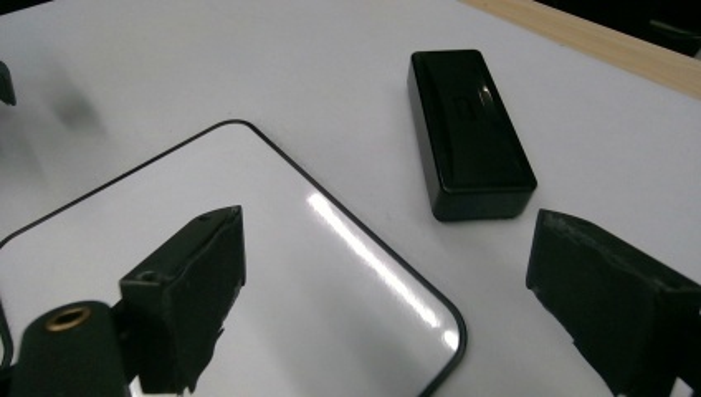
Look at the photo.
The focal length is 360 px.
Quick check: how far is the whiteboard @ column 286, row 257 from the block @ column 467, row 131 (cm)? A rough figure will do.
12cm
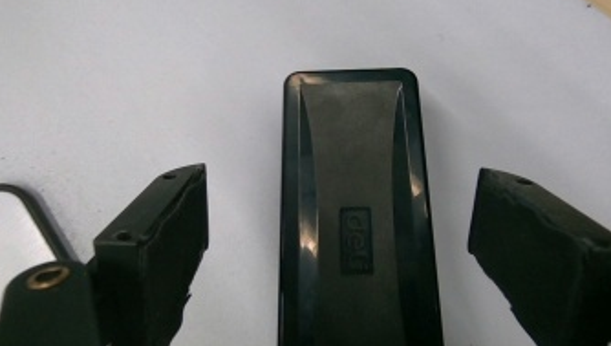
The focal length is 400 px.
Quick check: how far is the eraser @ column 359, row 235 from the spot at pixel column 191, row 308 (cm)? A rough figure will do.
7cm
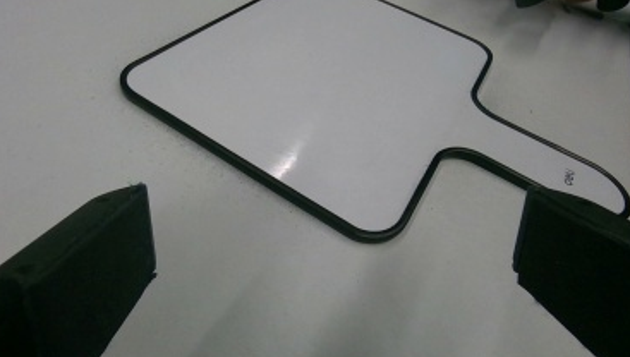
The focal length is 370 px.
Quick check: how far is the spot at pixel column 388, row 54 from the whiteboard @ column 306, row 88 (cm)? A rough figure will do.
7cm
